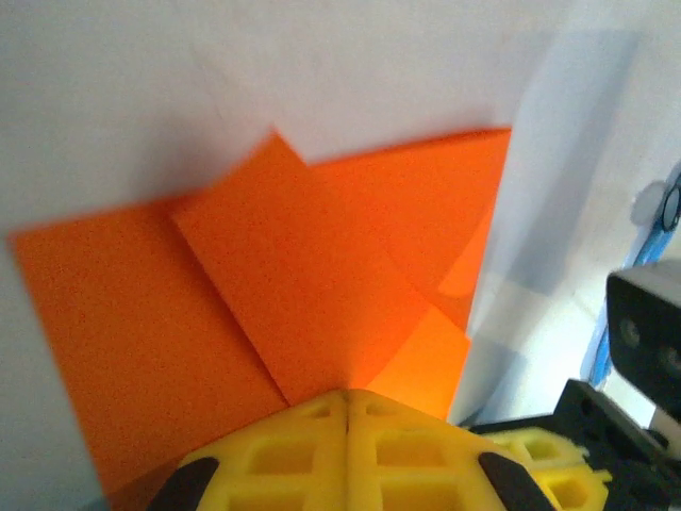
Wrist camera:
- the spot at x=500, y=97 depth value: 10.0 centimetres.
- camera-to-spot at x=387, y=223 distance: 8.0 centimetres.
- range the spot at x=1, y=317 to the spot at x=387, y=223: 5.9 centimetres.
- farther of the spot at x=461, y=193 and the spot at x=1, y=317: The spot at x=461, y=193.
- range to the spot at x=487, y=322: 14.6 centimetres.
